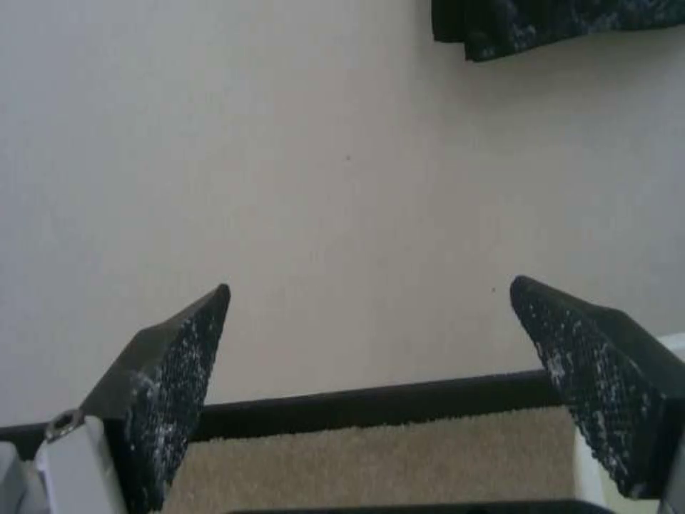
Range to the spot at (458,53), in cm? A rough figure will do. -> 37 cm
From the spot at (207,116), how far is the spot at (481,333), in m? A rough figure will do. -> 0.42 m
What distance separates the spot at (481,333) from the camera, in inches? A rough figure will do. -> 20 in
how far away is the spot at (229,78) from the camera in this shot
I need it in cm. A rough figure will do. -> 39 cm
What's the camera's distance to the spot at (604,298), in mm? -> 476 mm
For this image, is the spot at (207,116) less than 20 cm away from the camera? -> no
